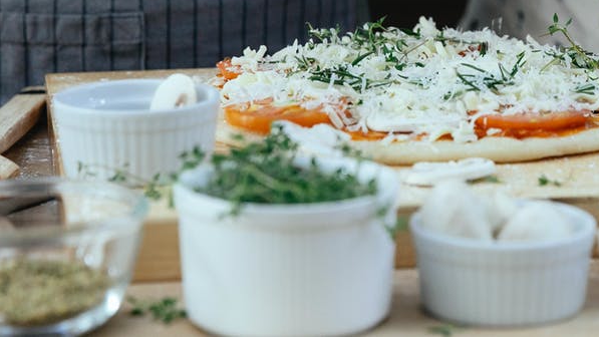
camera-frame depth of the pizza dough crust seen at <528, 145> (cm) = 107.9
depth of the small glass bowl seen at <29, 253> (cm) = 84.0
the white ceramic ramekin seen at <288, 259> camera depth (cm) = 85.2
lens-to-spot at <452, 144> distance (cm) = 107.8
